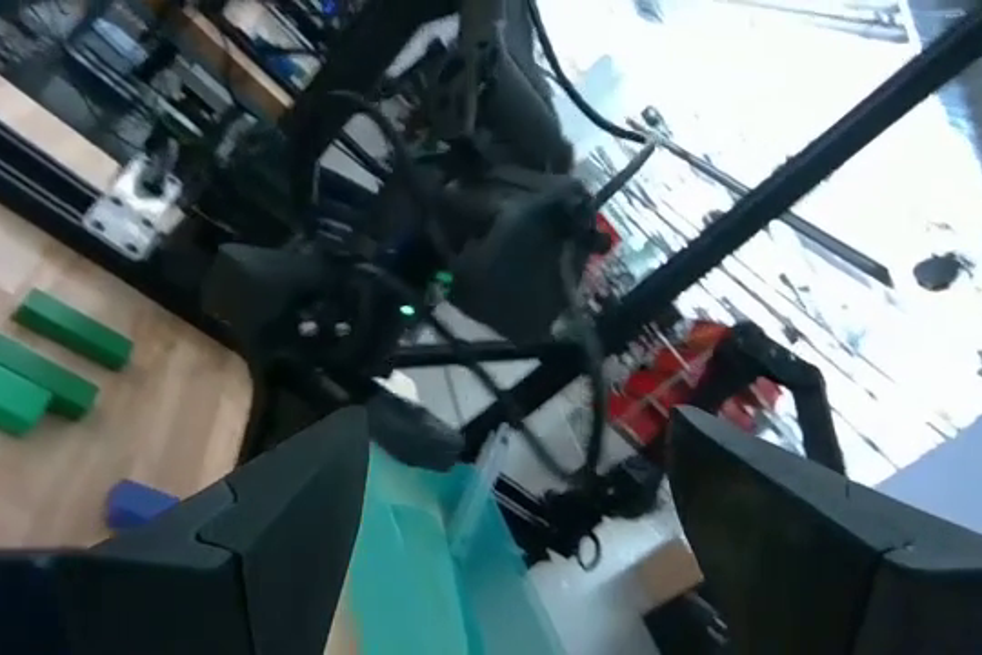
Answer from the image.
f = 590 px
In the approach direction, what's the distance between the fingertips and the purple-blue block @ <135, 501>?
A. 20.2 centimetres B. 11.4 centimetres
A. 20.2 centimetres
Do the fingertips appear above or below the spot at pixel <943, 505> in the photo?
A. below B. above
B. above
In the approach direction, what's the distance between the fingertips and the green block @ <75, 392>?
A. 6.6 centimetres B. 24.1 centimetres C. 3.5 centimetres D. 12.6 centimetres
B. 24.1 centimetres
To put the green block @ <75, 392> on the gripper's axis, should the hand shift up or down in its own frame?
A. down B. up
A. down
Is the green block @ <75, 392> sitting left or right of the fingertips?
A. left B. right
A. left
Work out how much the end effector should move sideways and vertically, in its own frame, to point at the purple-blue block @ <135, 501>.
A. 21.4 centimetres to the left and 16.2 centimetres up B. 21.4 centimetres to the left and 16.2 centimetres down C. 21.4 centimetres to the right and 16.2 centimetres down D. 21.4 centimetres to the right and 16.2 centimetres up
B. 21.4 centimetres to the left and 16.2 centimetres down
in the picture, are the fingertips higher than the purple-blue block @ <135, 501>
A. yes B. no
A. yes
